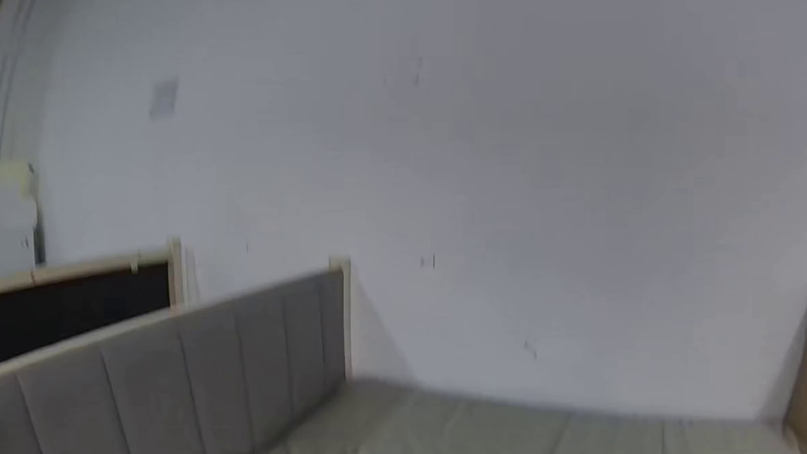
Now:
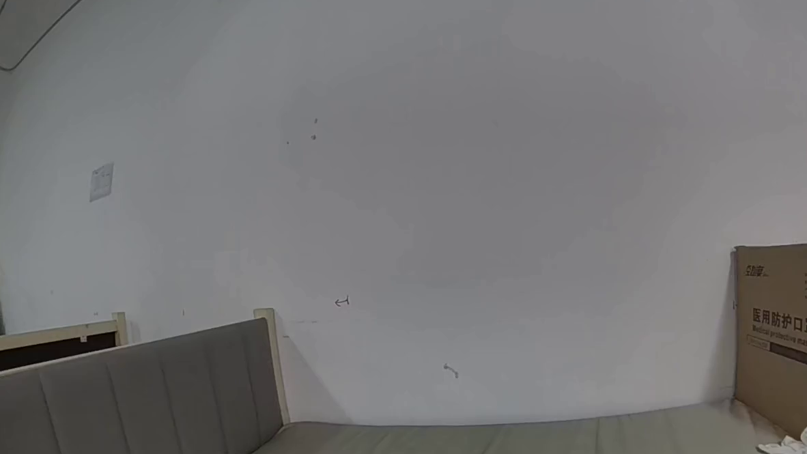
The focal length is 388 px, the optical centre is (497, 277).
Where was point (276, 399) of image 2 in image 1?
[342, 350]
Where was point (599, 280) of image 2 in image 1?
[691, 286]
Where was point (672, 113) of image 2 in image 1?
[790, 130]
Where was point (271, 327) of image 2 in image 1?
[346, 277]
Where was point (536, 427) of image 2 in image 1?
[603, 419]
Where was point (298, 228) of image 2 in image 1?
[388, 179]
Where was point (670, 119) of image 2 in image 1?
[788, 136]
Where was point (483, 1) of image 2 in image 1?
out of view
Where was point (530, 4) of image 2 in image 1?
out of view
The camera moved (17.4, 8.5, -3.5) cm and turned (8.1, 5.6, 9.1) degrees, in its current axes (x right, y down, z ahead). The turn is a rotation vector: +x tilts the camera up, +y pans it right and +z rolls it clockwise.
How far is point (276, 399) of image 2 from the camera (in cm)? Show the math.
In image 1: (342, 350)
Lens distortion: too large to triangulate
Estimated depth: about 109.2 cm
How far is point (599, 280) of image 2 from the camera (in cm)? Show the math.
In image 1: (691, 286)
Lens distortion: too large to triangulate
Estimated depth: about 113.3 cm
